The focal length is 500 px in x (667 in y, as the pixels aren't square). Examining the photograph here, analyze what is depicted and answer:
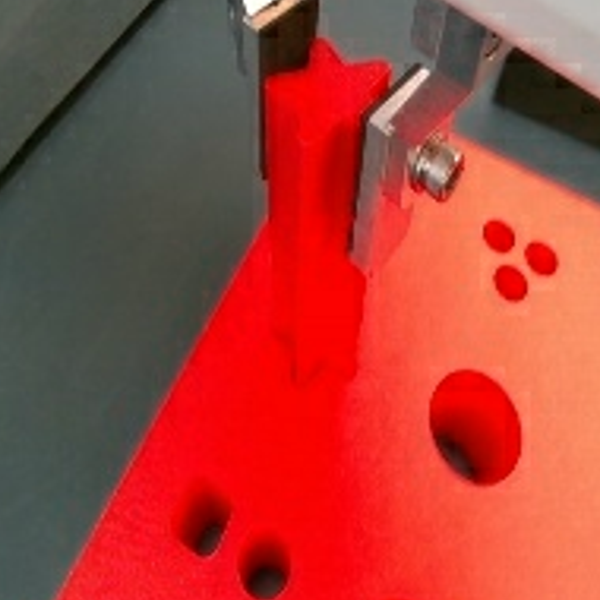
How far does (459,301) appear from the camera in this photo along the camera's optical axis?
0.213 metres

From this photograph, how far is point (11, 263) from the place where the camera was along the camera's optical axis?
271 millimetres

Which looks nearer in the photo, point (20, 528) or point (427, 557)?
point (427, 557)

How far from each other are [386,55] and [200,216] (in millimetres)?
173

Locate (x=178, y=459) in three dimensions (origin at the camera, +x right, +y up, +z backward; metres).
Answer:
(-0.044, -0.044, -0.180)

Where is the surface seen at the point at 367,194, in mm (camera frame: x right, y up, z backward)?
(16, 19, -116)

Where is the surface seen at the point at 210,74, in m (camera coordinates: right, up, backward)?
(-0.063, 0.119, -0.346)

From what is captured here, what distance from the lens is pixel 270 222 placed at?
148 millimetres

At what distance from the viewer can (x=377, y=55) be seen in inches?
14.27

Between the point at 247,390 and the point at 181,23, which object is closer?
the point at 247,390

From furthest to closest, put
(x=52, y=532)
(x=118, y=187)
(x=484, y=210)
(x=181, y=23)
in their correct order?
(x=181, y=23) > (x=118, y=187) > (x=484, y=210) > (x=52, y=532)

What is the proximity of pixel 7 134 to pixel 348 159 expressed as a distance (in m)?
0.273

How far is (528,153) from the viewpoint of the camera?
325mm

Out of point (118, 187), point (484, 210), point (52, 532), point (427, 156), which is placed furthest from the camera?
point (118, 187)

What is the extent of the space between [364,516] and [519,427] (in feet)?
0.220

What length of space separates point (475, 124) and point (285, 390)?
0.724 ft

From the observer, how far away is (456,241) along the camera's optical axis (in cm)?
22.7

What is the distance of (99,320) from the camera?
0.845ft

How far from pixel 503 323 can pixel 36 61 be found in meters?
0.310

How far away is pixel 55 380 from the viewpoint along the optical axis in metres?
0.243

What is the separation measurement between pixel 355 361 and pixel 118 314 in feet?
0.443

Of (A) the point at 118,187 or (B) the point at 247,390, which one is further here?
(A) the point at 118,187

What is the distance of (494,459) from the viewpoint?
0.205 meters
